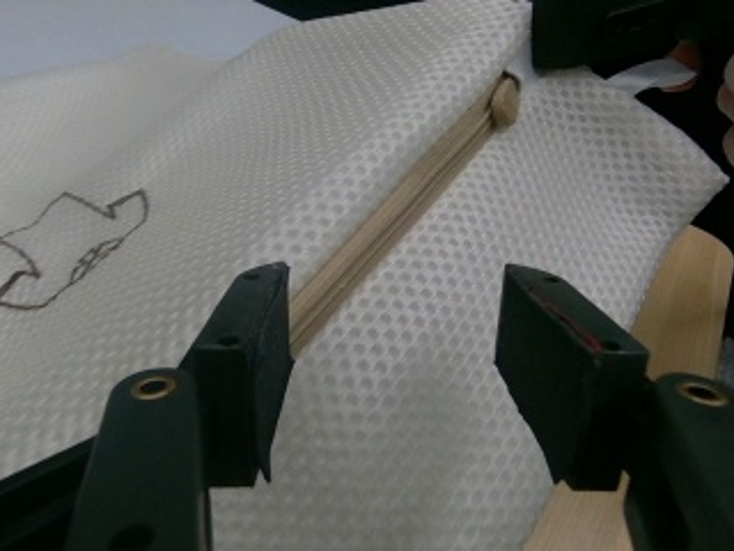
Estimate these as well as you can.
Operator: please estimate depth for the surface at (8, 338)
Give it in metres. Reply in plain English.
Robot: The depth at the surface at (8, 338) is 0.173 metres.
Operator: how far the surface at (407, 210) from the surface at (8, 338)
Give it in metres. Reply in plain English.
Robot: The vector from the surface at (407, 210) to the surface at (8, 338) has a length of 0.150 metres.
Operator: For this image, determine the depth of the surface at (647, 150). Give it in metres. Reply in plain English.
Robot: In this image, the depth of the surface at (647, 150) is roughly 0.180 metres.
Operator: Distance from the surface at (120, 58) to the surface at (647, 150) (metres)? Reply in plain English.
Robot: distance from the surface at (647, 150) to the surface at (120, 58) is roughly 0.337 metres
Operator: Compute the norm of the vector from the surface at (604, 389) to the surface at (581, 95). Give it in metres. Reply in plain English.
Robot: Taking depth into account, the surface at (604, 389) and the surface at (581, 95) are 0.142 metres apart.
